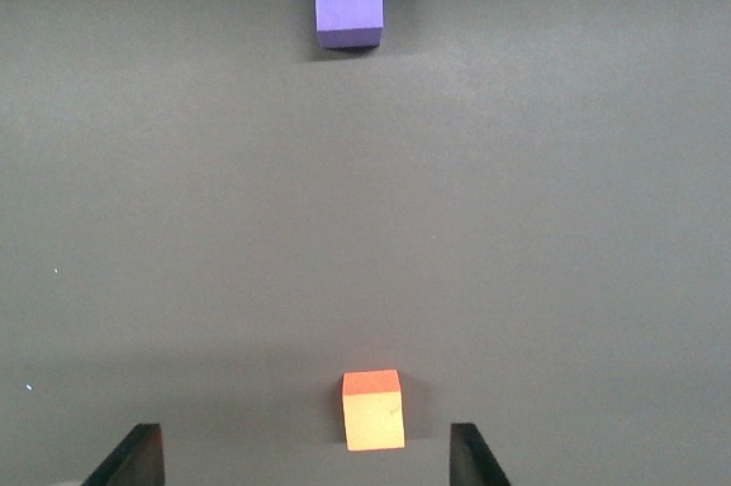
Q1. The orange block at (371, 392) width, in inches? Use a full sentence.
A1. The physical width of the orange block at (371, 392) comes out to 2.3 inches.

Q2. At what distance from the camera does the orange block at (371, 392) appear, in inches? Use a full sentence.
A2. The camera is separated from the orange block at (371, 392) by 20.1 inches.

